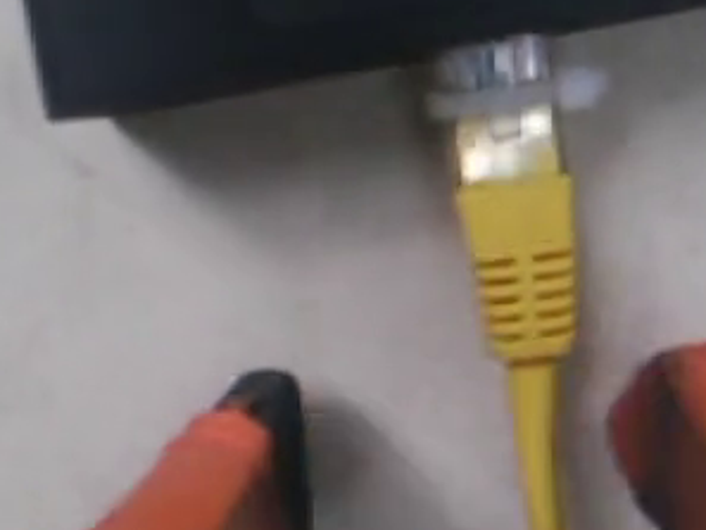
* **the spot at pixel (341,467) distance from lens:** 136mm
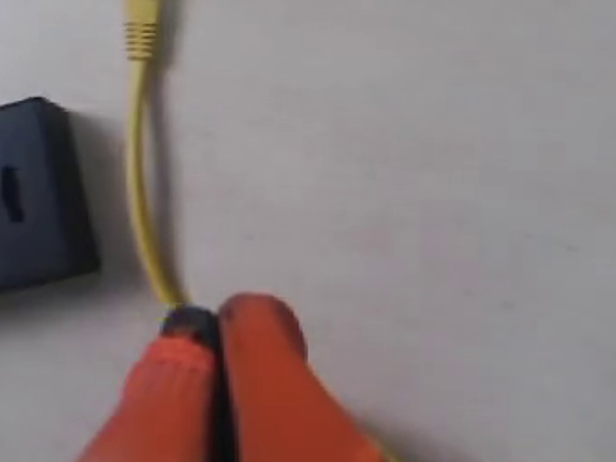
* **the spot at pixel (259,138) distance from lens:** 273mm
